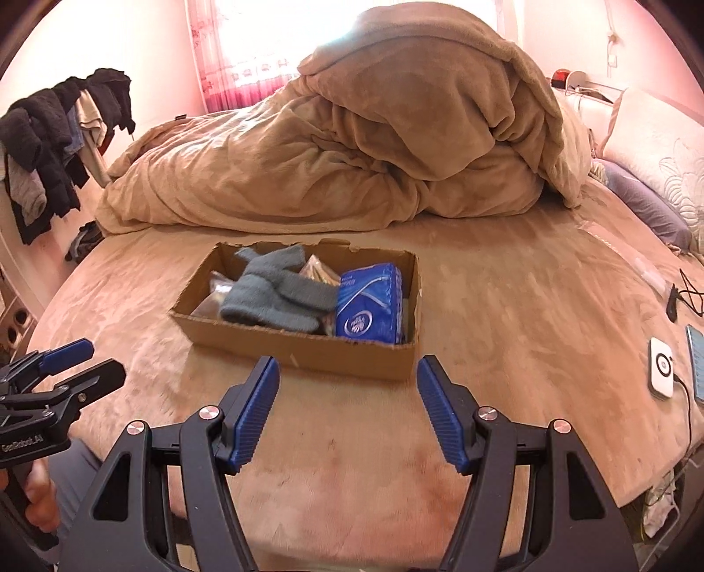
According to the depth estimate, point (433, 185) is 41.5 cm from the camera.
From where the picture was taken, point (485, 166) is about 38.6 cm away.
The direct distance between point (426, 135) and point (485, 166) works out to 15.4 cm.
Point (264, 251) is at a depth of 32.1 cm.
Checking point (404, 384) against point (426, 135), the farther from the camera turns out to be point (426, 135).
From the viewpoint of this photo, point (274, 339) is 22.4 cm away.
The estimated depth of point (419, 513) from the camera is 15.8 cm.
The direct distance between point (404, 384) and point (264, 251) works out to 22.1 cm.
